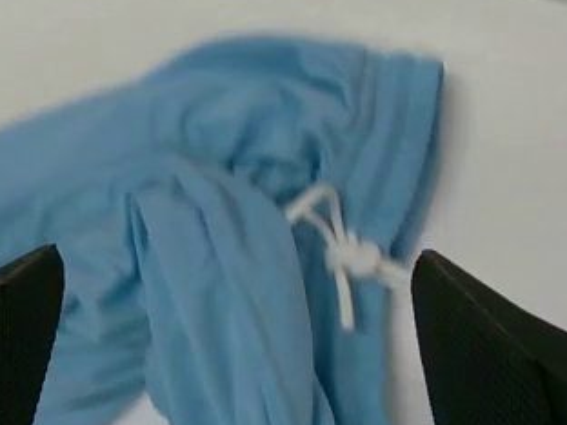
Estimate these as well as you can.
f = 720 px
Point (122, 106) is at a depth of 45.3 centimeters.
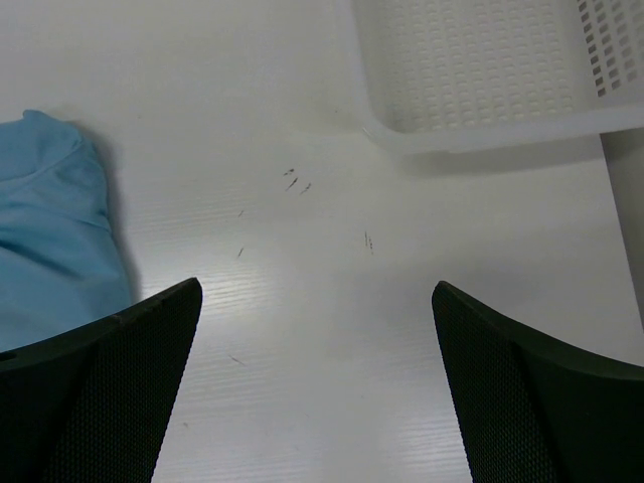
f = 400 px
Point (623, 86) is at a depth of 33.3 centimeters.
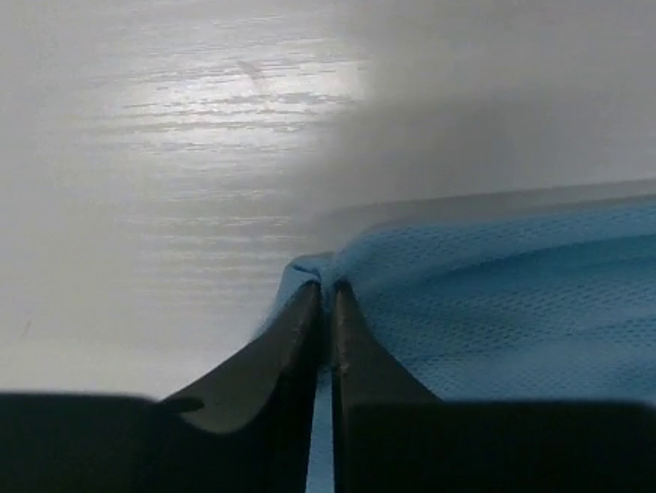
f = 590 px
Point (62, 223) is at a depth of 15.6 centimeters.
